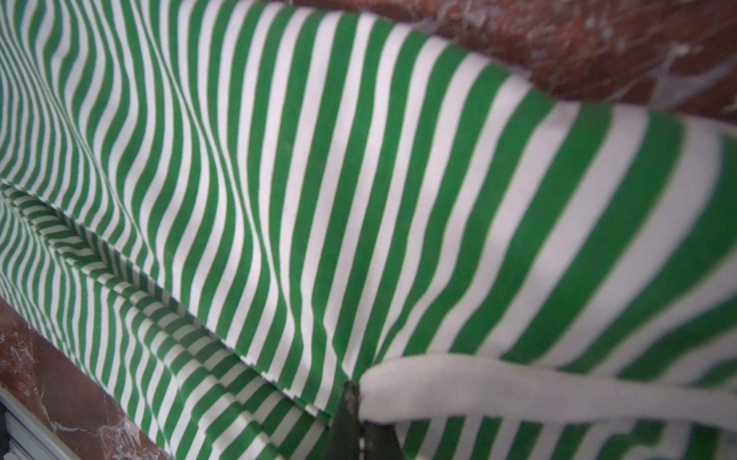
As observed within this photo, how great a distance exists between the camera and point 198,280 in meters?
0.113

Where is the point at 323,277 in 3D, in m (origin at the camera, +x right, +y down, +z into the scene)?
(-0.015, 0.015, 0.092)

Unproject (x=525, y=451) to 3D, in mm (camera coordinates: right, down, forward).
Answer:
(45, 60, 82)

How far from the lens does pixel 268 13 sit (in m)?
0.080

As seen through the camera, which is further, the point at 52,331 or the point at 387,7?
the point at 52,331

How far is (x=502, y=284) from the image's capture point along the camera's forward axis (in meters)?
0.074

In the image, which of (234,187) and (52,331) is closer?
(234,187)

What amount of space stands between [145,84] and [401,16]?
0.096 m

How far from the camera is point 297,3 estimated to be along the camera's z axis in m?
0.082

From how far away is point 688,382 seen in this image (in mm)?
67

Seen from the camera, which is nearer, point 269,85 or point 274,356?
point 269,85

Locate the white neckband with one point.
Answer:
(531,384)

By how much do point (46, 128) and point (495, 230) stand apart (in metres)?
0.200

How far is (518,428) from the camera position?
0.267 ft

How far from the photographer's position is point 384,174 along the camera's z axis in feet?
0.257

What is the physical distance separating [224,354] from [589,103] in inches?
5.77

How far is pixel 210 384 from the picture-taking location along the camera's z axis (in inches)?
4.37
